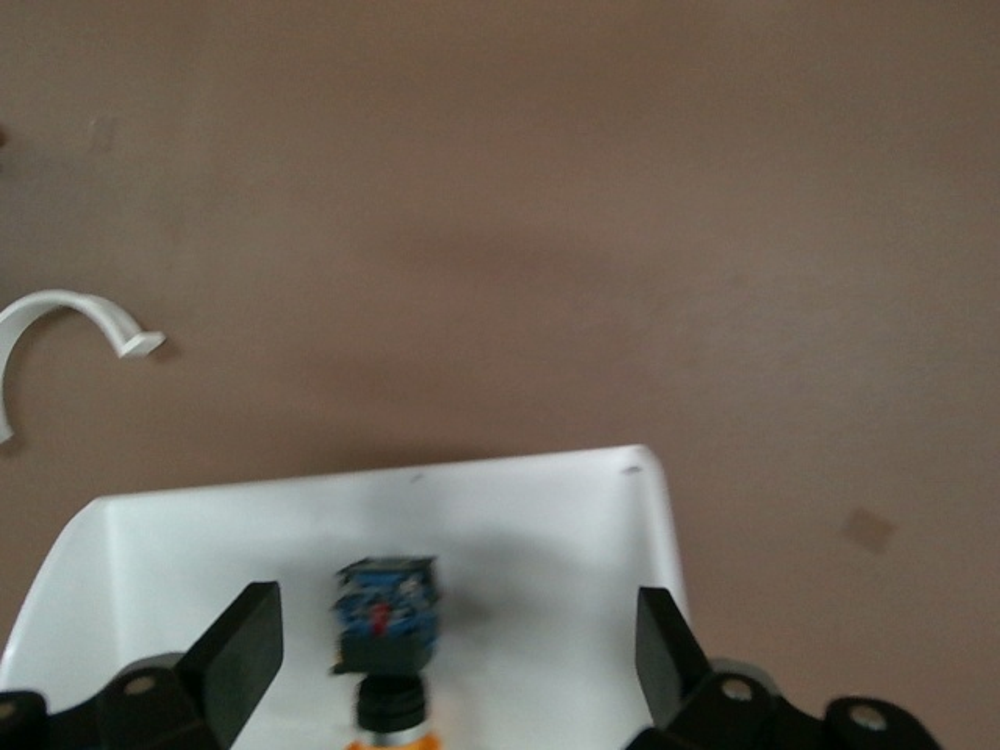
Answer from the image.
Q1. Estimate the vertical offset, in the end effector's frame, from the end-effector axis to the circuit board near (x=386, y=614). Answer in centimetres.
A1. 4.6 cm down

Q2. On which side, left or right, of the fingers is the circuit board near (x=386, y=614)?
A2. left

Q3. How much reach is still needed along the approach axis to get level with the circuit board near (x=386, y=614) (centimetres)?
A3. 7.8 cm

